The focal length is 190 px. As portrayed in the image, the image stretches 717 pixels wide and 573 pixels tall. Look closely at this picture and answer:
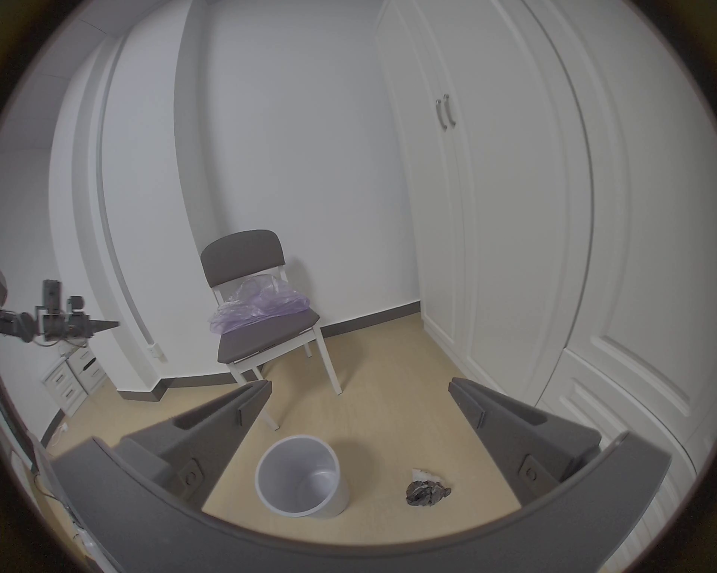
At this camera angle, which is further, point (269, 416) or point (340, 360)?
point (340, 360)

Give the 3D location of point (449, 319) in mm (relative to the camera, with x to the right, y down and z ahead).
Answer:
(413, 147, 821)

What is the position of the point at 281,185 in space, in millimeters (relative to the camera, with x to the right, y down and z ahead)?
(-421, -556, 952)

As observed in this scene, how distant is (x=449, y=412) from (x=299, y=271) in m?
1.050

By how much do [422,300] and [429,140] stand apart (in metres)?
0.805

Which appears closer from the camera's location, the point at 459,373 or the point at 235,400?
the point at 235,400

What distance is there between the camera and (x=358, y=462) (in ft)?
1.748

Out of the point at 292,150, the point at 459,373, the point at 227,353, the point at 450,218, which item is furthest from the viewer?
the point at 292,150

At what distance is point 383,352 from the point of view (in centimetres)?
107.1

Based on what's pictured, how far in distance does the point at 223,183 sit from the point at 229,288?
597 millimetres

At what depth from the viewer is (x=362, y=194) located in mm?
1049

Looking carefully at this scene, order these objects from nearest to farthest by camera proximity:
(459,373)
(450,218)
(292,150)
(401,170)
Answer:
(450,218), (459,373), (292,150), (401,170)

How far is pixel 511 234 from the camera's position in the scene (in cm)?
39.9

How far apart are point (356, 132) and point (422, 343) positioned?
1273 mm

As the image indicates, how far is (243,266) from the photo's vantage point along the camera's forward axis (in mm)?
820

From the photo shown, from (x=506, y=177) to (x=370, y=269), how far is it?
914 mm

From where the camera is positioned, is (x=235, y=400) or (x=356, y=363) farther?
(x=356, y=363)

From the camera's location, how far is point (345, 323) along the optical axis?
1298mm

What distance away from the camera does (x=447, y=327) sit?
2.794 ft

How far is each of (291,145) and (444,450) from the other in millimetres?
1544

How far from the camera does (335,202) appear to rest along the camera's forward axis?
1.039 metres

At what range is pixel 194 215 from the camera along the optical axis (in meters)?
0.717

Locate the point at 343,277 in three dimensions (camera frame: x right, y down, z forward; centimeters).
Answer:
(-8.9, -5.6, 119.5)
